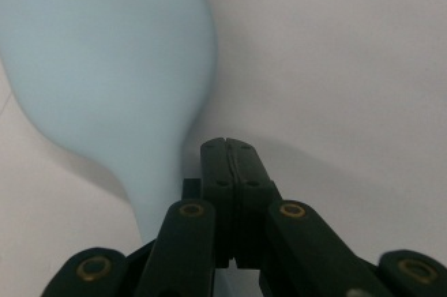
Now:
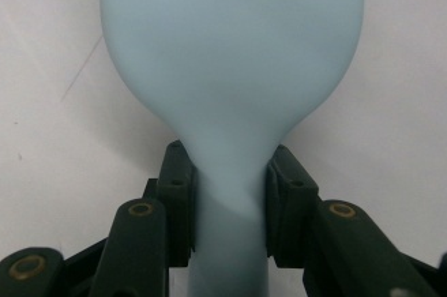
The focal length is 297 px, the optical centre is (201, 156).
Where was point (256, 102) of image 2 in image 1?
[141, 118]
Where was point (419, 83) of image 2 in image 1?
[327, 80]
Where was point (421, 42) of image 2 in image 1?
[328, 39]
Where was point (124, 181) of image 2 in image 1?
[52, 195]
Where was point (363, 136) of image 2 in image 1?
[273, 138]
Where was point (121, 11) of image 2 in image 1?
[3, 49]
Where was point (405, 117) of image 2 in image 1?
[315, 115]
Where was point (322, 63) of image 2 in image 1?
[195, 76]
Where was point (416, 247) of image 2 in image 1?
hidden
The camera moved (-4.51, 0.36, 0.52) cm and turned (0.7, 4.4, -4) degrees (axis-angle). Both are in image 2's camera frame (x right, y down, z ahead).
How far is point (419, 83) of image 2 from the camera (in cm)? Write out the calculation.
Match in image 1: (327, 80)
Lens distortion: small
With the camera's turn undone = (327, 80) rotated by (-0.7, -4.4, 4) degrees = (305, 94)
Shift in x = 305 - 419 = -114 px
Pixels from centre = 305 - 201 = 104 px
Depth = (focal length * move right - pixels from centre * move ahead) / shift = (297 * (-4.51) - 104 * 0.52) / (-114) = (-1339.47 - 54.08) / (-114) = -1393.55 / (-114) = 12.2 cm
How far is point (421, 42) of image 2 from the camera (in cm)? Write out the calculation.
Match in image 1: (328, 39)
Lens distortion: small
With the camera's turn undone = (328, 39) rotated by (-0.7, -4.4, 4) degrees = (309, 55)
Shift in x = 309 - 421 = -112 px
Pixels from centre = 309 - 201 = 108 px
Depth = (focal length * move right - pixels from centre * move ahead) / shift = (297 * (-4.51) - 108 * 0.52) / (-112) = (-1339.47 - 56.16) / (-112) = -1395.63 / (-112) = 12.5 cm
